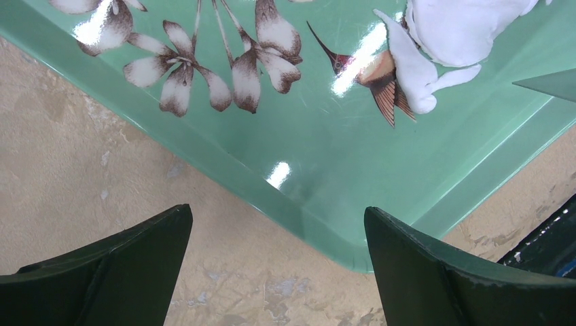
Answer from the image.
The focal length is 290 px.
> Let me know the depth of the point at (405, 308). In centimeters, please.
9.5 centimeters.
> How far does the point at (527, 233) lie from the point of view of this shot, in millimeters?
243 millimeters.
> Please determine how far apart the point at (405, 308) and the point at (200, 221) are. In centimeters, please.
12.9 centimeters.
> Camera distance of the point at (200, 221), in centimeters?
18.2 centimeters.
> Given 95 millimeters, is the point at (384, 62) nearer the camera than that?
No.
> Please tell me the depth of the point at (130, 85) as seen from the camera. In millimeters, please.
142 millimeters.
